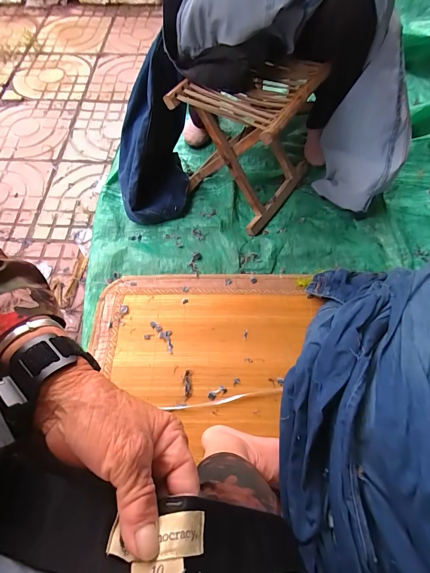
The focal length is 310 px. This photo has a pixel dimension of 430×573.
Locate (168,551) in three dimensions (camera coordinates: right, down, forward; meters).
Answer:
(-0.027, 0.151, 0.177)

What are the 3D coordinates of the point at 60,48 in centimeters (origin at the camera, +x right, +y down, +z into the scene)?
(-70.2, -108.6, 141.4)

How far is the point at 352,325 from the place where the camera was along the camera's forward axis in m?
0.56

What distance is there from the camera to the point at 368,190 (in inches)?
31.10

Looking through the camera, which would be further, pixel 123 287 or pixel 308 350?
pixel 123 287

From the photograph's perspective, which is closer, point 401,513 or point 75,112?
point 401,513

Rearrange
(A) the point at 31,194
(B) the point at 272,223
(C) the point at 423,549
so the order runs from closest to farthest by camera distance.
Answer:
1. (C) the point at 423,549
2. (B) the point at 272,223
3. (A) the point at 31,194

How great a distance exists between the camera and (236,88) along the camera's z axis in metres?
0.70

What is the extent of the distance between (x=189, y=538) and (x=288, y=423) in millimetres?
425

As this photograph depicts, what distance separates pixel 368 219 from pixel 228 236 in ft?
1.30

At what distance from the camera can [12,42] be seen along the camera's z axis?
1.41 m

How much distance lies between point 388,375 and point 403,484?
0.16m

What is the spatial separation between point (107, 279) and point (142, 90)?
1.487ft

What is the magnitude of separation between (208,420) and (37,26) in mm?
1932

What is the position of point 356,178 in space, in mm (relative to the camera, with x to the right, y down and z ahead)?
(395, -301, 863)

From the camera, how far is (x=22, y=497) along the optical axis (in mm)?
200

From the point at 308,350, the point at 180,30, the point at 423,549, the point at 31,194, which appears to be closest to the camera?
the point at 423,549

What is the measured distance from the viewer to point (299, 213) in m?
0.88

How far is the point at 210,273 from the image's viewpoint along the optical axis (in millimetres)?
788

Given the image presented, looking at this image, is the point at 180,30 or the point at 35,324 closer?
the point at 35,324

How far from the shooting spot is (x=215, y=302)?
29.27 inches

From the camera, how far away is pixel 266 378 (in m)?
0.66

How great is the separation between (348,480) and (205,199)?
736 millimetres
